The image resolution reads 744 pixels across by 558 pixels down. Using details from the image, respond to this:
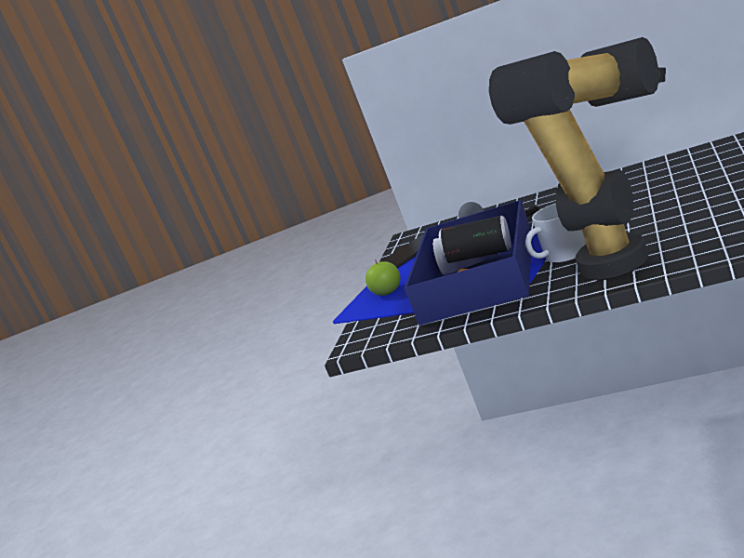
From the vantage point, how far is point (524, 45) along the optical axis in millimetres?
2062

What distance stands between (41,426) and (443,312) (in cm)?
277.6

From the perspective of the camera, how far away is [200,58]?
16.459 feet

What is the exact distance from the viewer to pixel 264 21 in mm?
4974

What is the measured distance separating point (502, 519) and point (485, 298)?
0.75 metres

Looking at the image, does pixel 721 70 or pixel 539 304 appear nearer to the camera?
pixel 539 304

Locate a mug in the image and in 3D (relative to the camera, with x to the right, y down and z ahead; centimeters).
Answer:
[553,237], at (32.2, -7.3, 158.4)

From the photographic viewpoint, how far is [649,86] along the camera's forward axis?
4.558ft

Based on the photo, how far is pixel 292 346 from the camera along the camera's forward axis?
3.56 metres

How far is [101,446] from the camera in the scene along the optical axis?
335.2 centimetres

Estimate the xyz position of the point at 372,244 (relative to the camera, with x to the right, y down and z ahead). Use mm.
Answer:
(2, -172, 4424)

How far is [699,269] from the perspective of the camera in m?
1.38

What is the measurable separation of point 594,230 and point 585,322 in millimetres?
894

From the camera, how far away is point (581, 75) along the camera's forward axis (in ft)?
4.40

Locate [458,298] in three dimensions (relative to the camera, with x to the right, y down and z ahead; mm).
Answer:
(148, 34, 1543)

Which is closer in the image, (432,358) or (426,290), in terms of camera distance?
(426,290)

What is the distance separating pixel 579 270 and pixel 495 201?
0.75m

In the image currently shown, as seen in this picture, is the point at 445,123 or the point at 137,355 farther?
the point at 137,355
